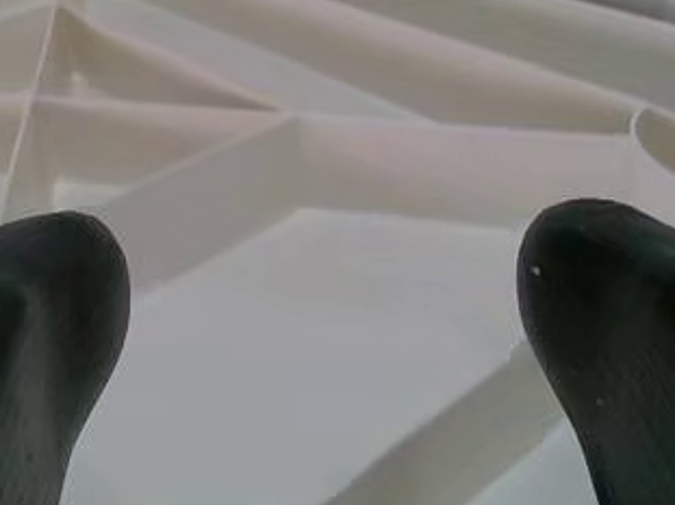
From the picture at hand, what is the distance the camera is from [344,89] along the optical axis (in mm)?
327

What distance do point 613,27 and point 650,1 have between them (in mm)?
33

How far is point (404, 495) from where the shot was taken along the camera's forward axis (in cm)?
16.1

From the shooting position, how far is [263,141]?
25.4 centimetres

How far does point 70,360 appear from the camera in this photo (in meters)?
0.09

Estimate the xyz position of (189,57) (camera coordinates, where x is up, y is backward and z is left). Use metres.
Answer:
(0.085, -0.371, 0.064)

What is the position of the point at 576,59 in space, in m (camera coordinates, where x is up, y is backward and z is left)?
(0.066, -0.306, -0.081)

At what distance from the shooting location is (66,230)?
0.297 ft

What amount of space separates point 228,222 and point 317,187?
0.099 feet

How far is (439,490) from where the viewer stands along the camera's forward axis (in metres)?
0.16

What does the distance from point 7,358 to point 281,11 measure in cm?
33.2

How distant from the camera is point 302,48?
1.169 feet

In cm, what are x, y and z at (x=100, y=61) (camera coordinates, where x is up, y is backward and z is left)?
(8.2, -36.5, 10.2)

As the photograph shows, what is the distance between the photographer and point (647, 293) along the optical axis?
80 millimetres

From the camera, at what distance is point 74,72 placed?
367 mm
